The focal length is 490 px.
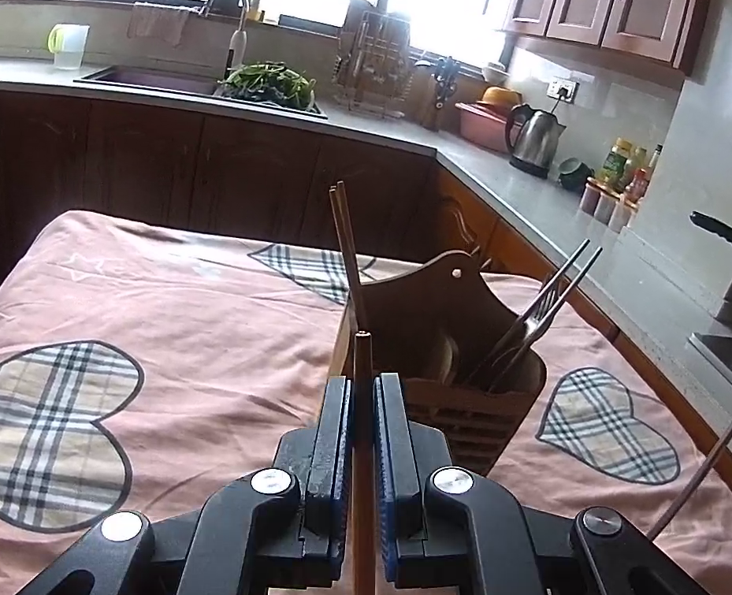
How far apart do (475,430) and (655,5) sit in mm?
1191

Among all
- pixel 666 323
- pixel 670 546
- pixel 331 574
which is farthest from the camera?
pixel 666 323

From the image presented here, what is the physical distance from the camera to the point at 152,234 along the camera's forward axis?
0.617 meters

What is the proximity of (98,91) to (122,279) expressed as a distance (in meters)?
0.964

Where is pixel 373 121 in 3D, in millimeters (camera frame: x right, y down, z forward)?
(28, -592, 1572)

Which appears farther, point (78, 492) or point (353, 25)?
point (353, 25)

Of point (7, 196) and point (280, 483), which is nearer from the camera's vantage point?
point (280, 483)

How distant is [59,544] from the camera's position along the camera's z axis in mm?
234

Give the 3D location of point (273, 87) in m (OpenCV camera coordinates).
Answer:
(-0.303, -0.683, 1.463)

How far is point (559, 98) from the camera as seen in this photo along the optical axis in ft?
5.576

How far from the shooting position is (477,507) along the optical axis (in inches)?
2.89

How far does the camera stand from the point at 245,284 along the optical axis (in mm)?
581

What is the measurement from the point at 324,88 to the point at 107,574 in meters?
1.879

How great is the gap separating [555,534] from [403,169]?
1463mm

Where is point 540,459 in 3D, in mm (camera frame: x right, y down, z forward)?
(173, 162, 445)

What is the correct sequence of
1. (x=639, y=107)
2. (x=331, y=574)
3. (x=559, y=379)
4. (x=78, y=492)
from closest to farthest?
(x=331, y=574), (x=78, y=492), (x=559, y=379), (x=639, y=107)

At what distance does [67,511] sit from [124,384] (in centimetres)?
14.1

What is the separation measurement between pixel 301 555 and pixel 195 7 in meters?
2.058

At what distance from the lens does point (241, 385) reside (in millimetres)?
429

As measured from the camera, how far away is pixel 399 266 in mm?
734

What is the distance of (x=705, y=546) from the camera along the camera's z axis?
34.7cm

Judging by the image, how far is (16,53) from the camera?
140.9 cm

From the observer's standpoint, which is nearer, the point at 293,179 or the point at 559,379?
the point at 559,379
